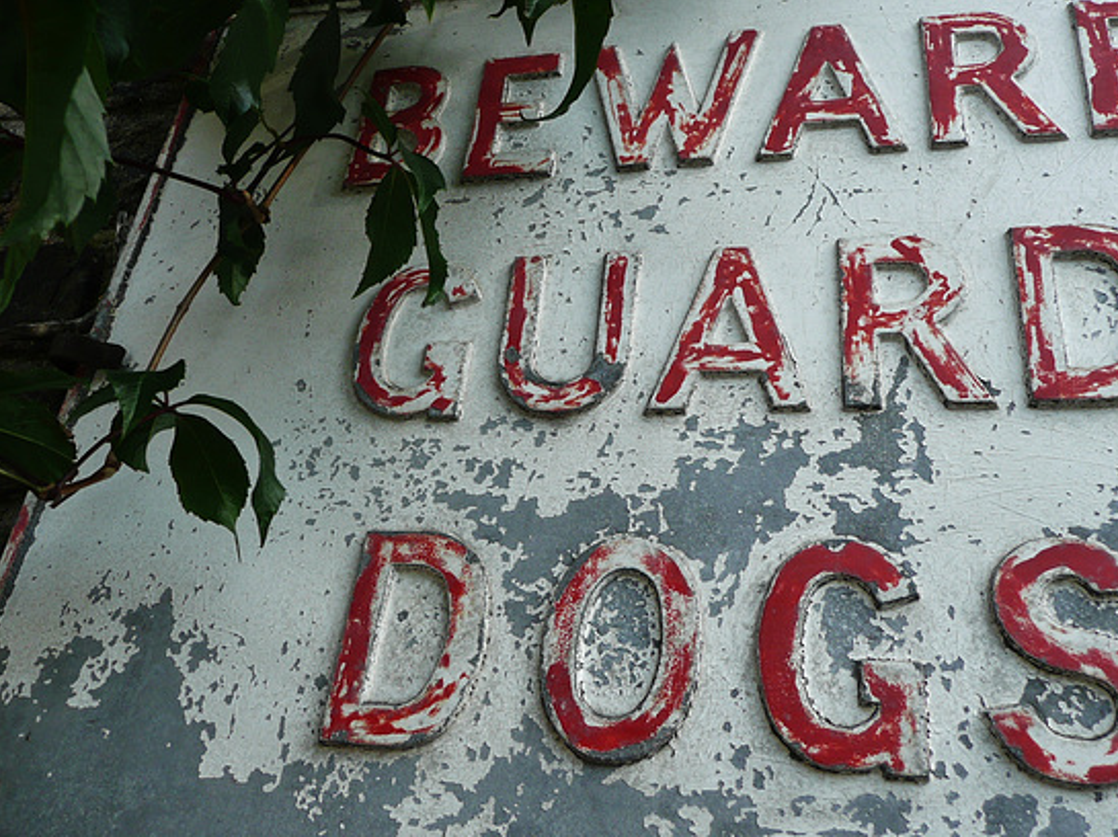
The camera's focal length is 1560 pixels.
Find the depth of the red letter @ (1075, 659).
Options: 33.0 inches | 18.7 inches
18.7 inches
